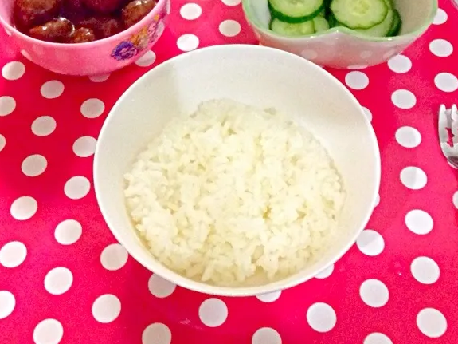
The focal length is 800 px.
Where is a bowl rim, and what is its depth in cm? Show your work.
Pixel: (276, 283)
Edge pixels: (116, 240), (367, 116)
Apparent span = sqrt((367 - 116)**2 + (240 - 116)**2) = 280 px
True span ~ 13.3 cm
Depth = focal length * true span / apparent span = 800 * 13.3 / 280 = 38.0 cm
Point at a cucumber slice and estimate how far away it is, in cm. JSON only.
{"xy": [298, 4], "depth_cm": 48.4}
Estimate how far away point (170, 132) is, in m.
0.457
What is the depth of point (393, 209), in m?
0.447
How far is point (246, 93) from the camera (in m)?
0.478
